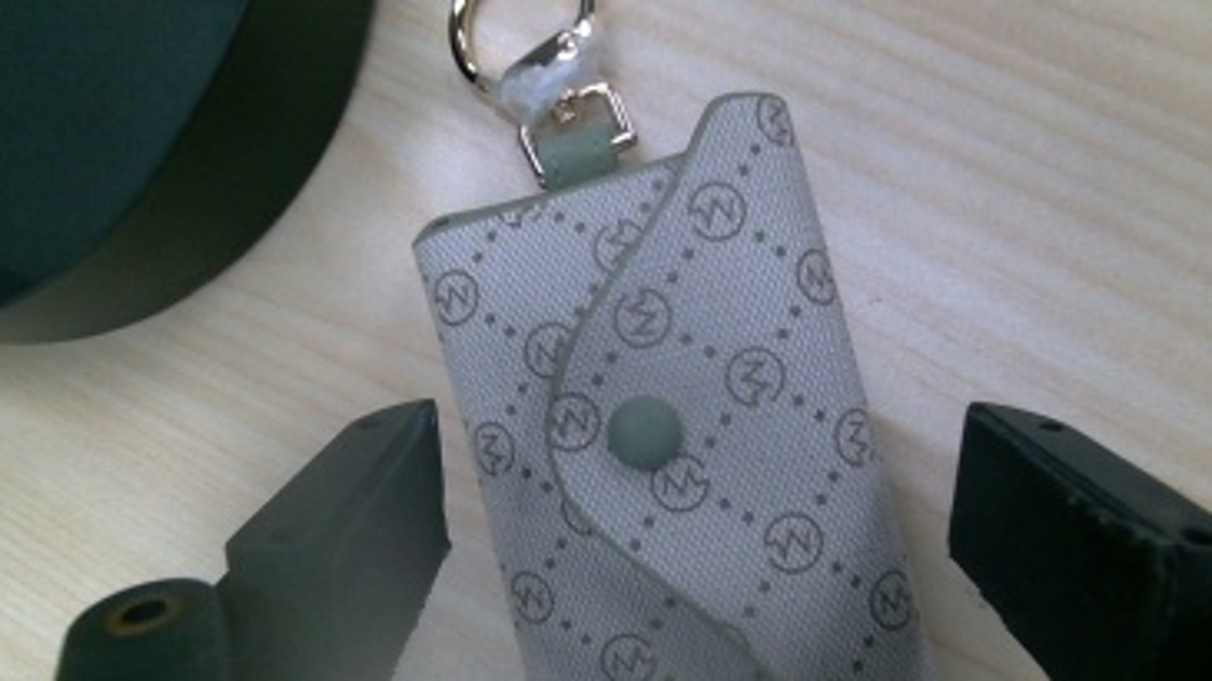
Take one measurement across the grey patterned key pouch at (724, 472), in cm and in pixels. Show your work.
Physical span ≈ 5.8 cm
Opposite edges: (496, 532), (868, 435)
Span in the image = √((868 - 496)² + (532 - 435)²) = 384 px
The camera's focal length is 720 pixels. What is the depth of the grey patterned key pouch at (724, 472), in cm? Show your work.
Depth = focal length · physical span / span in the image = 720 · 5.8 / 384 = 10.9 cm
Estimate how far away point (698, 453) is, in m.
0.101
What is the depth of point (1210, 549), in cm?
6.1
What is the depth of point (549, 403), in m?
0.102
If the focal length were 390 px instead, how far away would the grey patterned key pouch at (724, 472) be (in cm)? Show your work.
Depth = focal length · physical span / span in the image = 390 · 5.8 / 384 = 5.9 cm
